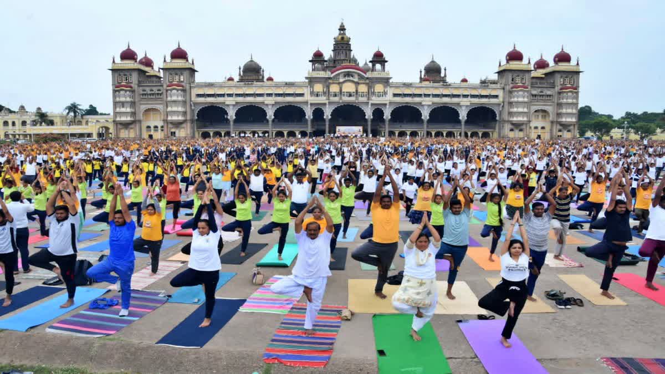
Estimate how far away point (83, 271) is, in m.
6.516
